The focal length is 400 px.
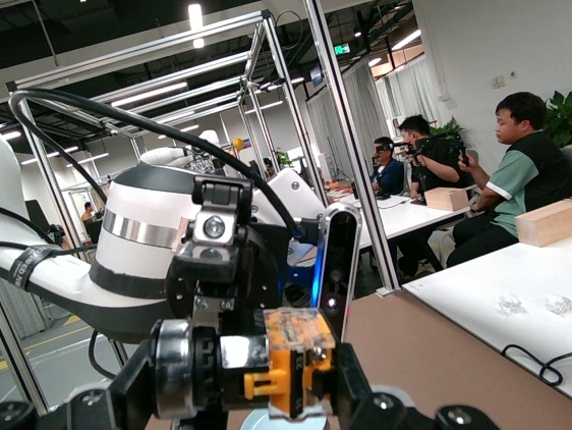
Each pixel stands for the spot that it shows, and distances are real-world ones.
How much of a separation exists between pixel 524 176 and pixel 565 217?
30.36 inches

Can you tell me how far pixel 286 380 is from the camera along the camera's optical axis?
0.14 metres

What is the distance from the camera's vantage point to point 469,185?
103.81 inches

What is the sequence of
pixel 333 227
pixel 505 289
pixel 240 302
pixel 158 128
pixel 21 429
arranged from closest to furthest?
pixel 21 429 < pixel 240 302 < pixel 158 128 < pixel 333 227 < pixel 505 289

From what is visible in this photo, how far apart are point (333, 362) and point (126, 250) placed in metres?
0.20

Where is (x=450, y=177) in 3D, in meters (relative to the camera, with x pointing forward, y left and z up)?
(2.690, -1.112, 0.252)

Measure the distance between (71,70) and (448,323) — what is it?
1.80m

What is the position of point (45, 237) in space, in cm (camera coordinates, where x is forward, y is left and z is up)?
(37.2, 23.2, -2.2)

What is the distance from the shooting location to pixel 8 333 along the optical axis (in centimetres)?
109.5

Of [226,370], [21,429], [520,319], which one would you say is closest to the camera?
[21,429]

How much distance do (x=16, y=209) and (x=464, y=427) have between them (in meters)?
0.41

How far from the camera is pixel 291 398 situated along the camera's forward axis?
135mm

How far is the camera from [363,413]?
0.11m

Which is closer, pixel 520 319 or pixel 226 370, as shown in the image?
pixel 226 370

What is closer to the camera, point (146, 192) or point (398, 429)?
point (398, 429)

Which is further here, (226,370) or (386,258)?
(386,258)

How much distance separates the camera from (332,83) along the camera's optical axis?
1207 mm

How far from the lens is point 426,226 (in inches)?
81.59

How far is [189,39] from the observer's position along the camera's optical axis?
1.75 m

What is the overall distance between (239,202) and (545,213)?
1437 millimetres

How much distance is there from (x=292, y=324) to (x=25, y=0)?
4.239 feet

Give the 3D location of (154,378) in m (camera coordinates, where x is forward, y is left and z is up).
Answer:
(0.135, 0.046, -0.057)

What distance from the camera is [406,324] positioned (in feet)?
3.52
